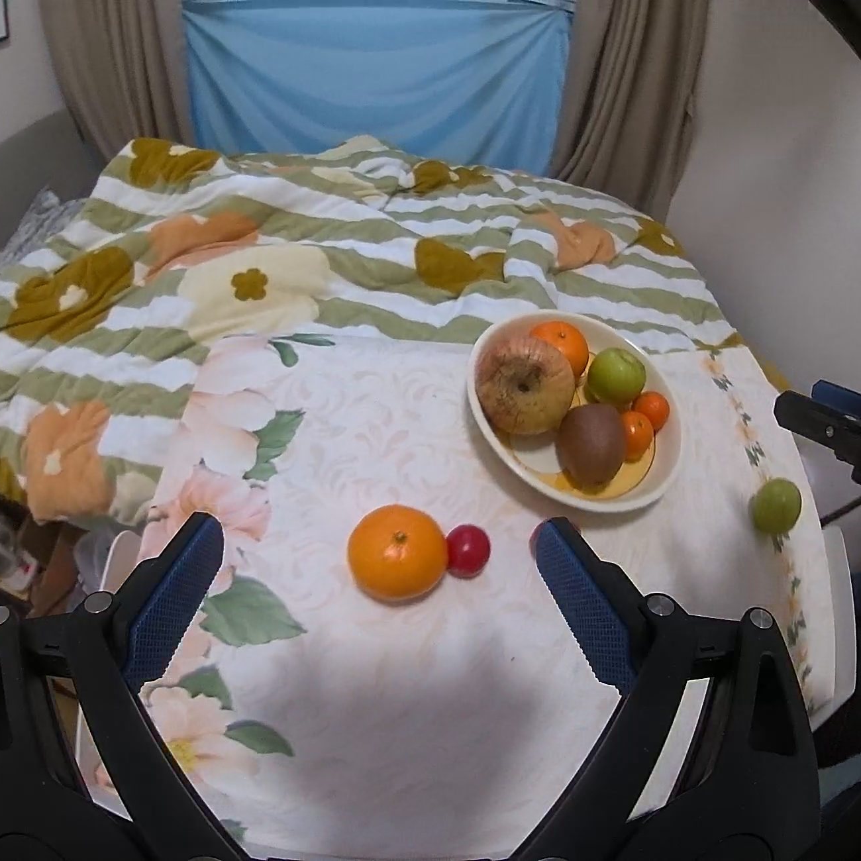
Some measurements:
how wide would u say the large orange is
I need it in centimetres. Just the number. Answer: 6
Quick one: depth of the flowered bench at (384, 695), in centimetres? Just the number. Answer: 20
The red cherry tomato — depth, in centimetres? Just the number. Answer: 23
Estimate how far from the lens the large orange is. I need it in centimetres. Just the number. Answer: 21
